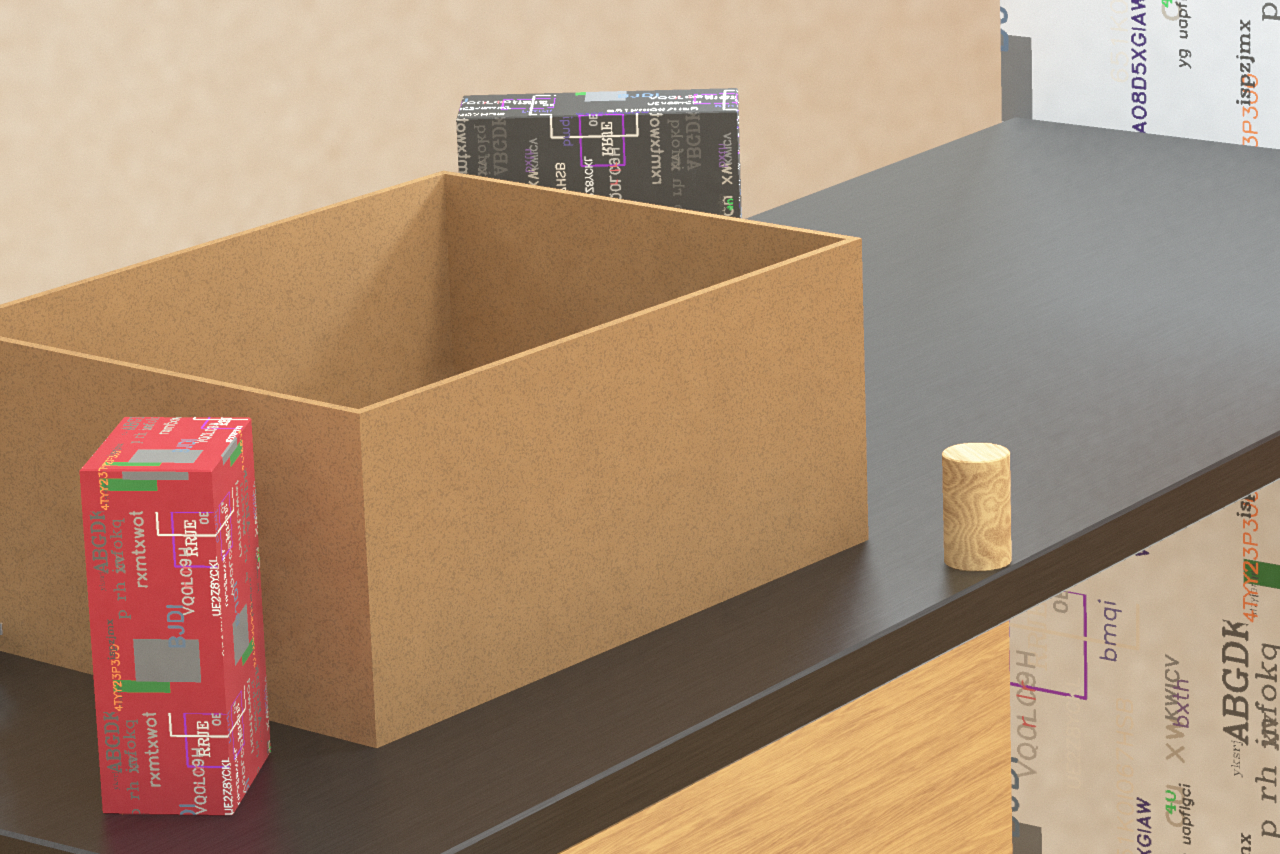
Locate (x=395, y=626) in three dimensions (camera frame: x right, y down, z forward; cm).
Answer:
(-11.9, 9.7, 244.9)

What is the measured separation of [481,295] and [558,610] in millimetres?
378

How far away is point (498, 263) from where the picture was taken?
2866 mm

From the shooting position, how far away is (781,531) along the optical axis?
268.3cm

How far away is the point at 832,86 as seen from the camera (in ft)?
22.831

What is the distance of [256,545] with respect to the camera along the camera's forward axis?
2416 millimetres

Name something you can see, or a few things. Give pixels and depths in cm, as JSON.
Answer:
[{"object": "cylinder", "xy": [976, 507], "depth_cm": 267.5}]

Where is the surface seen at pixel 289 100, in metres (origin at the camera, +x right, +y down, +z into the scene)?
(-0.452, -0.421, 6.476)

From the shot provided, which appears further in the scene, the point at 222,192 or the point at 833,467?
the point at 222,192

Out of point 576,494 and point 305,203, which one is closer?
point 576,494

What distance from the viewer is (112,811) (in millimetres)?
2375

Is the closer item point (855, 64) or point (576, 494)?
point (576, 494)

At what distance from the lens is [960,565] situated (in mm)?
2687

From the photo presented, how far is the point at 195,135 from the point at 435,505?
13.123 feet

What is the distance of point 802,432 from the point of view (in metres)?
2.684

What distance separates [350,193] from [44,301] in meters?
3.923

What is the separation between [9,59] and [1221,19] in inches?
114.31

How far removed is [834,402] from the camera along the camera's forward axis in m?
2.702
